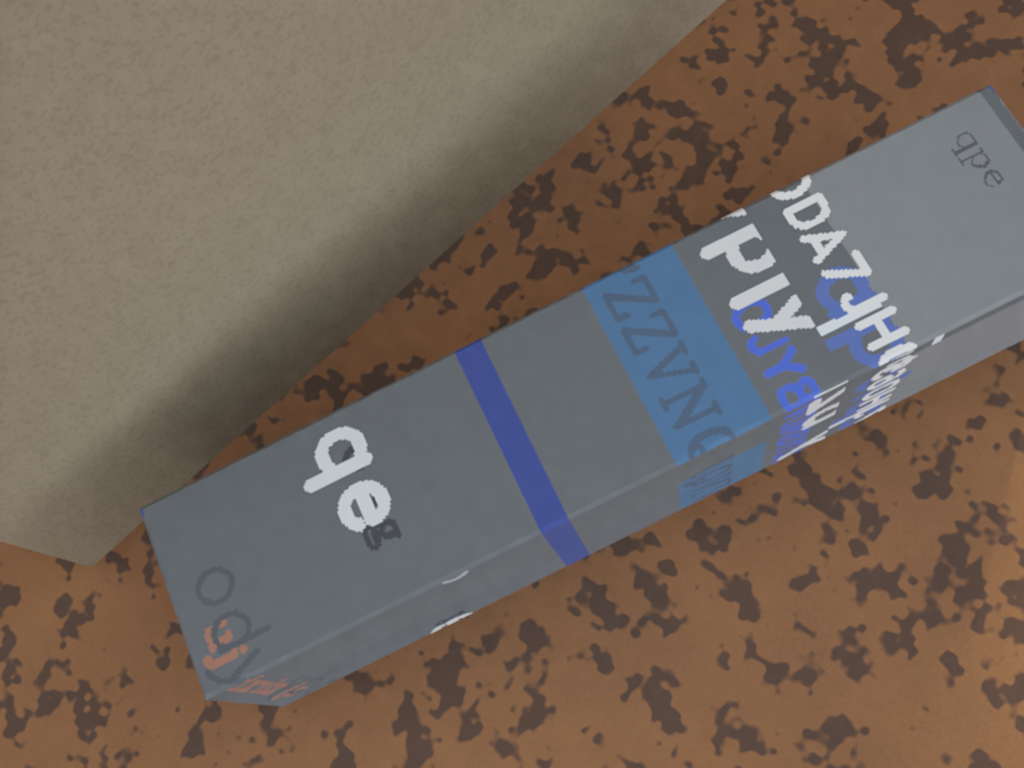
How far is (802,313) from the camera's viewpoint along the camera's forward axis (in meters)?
0.216

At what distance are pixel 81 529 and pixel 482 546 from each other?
0.101 metres

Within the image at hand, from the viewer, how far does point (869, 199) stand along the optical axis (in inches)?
8.69

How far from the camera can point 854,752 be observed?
23.2 centimetres

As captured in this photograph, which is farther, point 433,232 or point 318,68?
point 433,232

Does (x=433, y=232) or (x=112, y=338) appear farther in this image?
(x=433, y=232)

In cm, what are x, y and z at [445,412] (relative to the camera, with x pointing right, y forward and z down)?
(-1.3, 22.1, 0.6)

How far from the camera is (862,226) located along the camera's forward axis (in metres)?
0.219

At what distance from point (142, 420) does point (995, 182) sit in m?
0.180

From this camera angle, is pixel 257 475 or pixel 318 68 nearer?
pixel 318 68

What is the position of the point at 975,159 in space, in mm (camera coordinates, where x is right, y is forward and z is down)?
(90, 220, -44)

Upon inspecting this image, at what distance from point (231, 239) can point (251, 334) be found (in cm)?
3.4

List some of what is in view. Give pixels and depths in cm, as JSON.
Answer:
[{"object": "box", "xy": [602, 410], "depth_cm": 21.7}]

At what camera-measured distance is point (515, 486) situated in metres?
0.215

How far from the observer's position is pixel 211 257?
216 mm

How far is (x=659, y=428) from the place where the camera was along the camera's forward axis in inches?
8.41

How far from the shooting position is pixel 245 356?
0.823 ft

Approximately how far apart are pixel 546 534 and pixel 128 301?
0.292ft
